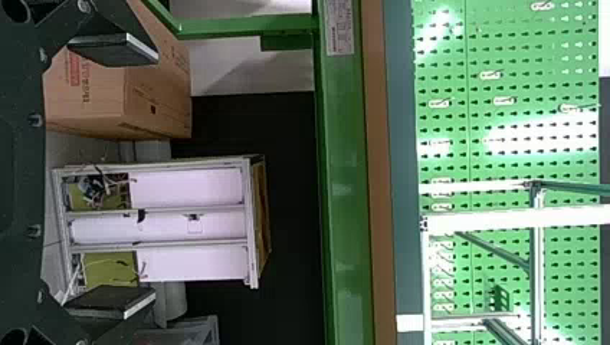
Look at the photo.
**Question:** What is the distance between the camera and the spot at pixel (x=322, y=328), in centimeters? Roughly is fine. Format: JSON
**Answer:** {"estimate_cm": 126}

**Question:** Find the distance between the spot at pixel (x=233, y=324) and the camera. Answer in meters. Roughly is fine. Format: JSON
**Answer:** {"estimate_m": 1.25}

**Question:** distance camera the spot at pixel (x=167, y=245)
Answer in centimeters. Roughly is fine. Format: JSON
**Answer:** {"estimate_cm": 86}

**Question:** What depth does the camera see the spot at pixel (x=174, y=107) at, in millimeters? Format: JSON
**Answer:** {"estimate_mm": 971}

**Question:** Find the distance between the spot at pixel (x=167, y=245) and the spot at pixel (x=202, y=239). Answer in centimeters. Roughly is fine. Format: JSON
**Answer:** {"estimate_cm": 10}

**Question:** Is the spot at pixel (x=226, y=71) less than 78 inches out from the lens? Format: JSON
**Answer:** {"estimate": true}

